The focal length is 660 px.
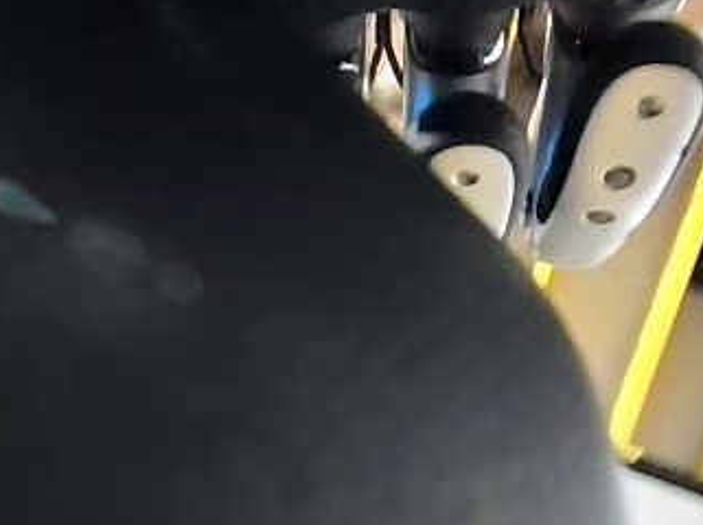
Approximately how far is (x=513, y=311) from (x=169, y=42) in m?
0.036

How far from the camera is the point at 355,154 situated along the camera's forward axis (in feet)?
0.191

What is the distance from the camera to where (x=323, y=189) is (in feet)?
0.183

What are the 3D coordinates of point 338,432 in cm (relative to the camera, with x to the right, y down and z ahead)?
(-0.1, 1.3, 4.9)

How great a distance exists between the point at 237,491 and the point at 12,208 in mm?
25

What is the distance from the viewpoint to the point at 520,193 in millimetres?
101

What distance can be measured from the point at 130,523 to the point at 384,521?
1.8cm

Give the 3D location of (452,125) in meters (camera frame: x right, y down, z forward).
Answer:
(0.014, -0.019, 0.094)

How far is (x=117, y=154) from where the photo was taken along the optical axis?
0.169 ft

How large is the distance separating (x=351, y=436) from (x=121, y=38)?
0.113 feet

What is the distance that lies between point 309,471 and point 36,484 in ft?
0.058

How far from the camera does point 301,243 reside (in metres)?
0.054

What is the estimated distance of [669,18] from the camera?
78mm

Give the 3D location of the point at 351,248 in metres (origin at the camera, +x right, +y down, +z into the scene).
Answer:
(0.000, -0.001, 0.055)

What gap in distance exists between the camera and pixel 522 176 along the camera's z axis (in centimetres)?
9.9

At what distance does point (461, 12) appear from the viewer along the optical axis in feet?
0.229

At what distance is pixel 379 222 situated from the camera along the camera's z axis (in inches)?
2.22
